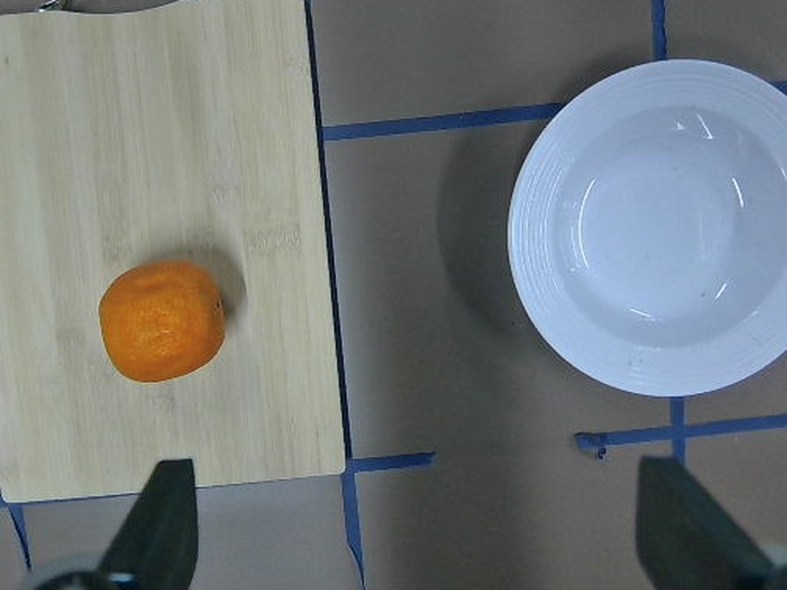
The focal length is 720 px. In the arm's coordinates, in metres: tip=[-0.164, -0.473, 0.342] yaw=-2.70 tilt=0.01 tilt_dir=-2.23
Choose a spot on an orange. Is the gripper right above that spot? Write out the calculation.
Orange: pixel (163, 320)
Where the gripper would land: (365, 250)
Gap right in the image: about -0.124 m
Gap up in the image: about -0.030 m
Image right, in the arm's axes = (cos(yaw), sin(yaw)) = (cos(-2.70), sin(-2.70)) = (-0.904, -0.427)
Image up, in the arm's axes = (-sin(yaw), cos(yaw)) = (0.427, -0.904)
Move = gap right * image right + gap up * image up = -0.124 * (-0.904, -0.427) + (-0.030) * (0.427, -0.904) = (0.099, 0.080) m
New position = tip + move = (-0.164, -0.473) + (0.099, 0.080) = (-0.065, -0.393) m
Length of the move = sqrt(0.099^2 + 0.080^2) = 0.127 m
Lined up (within 0.02 m)? 0.127 >= 0.02, so no
